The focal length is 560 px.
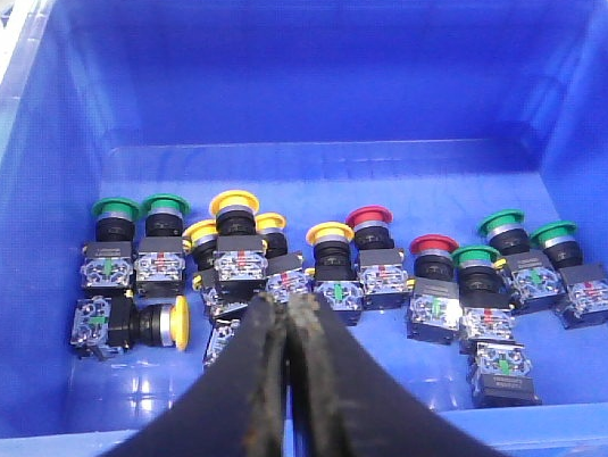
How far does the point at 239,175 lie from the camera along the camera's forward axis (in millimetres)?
498

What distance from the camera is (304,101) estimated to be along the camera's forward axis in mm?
480

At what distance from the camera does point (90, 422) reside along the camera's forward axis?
366 mm

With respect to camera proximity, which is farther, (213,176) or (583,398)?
(213,176)

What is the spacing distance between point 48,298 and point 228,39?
0.737ft

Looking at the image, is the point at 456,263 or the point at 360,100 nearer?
the point at 456,263

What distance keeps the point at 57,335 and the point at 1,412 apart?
0.087 m

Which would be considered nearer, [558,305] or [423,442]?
[423,442]

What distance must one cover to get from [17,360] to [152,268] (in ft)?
0.401

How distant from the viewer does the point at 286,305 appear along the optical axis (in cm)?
11.1

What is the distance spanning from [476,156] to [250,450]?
51.0 cm

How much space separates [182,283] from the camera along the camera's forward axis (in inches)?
16.20

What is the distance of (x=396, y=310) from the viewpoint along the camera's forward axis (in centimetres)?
43.3

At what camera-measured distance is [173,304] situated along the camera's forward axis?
0.413 metres

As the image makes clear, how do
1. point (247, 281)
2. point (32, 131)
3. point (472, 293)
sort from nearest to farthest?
point (32, 131) < point (247, 281) < point (472, 293)

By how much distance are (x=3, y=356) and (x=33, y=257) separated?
6.4 cm

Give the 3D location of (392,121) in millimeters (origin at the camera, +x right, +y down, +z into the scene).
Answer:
(81, -98, 512)

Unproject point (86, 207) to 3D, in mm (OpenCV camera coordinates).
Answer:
(-169, -16, 433)

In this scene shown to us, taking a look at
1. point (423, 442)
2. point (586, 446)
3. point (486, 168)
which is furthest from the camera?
point (486, 168)

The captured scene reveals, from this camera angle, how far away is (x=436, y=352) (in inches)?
16.37

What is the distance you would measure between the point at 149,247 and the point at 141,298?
3.8 centimetres

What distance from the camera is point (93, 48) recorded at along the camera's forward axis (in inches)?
16.17

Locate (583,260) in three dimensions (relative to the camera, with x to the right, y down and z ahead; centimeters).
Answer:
(21.5, 2.5, 44.5)
